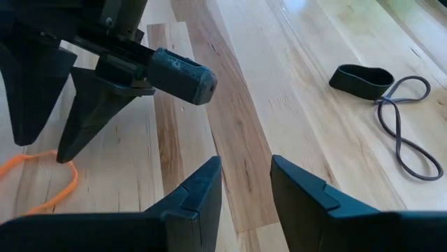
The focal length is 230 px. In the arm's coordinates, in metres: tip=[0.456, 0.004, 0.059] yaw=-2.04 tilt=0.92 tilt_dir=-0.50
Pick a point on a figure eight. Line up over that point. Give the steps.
Figure eight: pixel (398, 132)
Spot straight below the gripper: (237, 200)
Offset right in the picture ~ 0.146 m
Offset up in the picture ~ 0.063 m
Picture right, in the arm's axes = (cos(yaw), sin(yaw)) = (cos(-2.04), sin(-2.04)) = (-0.452, -0.892)
Picture up, in the arm's axes = (-sin(yaw), cos(yaw)) = (0.892, -0.452)
Move = offset right * picture right + offset up * picture up = 0.146 * (-0.452, -0.892) + 0.063 * (0.892, -0.452) = (-0.010, -0.159) m
New position = tip + move = (0.456, 0.004) + (-0.010, -0.159) = (0.446, -0.155) m
Distance to move = sqrt((-0.010)**2 + (-0.159)**2) = 0.159 m
Already lined up (within 0.02 m)? 0.159 >= 0.02, so no
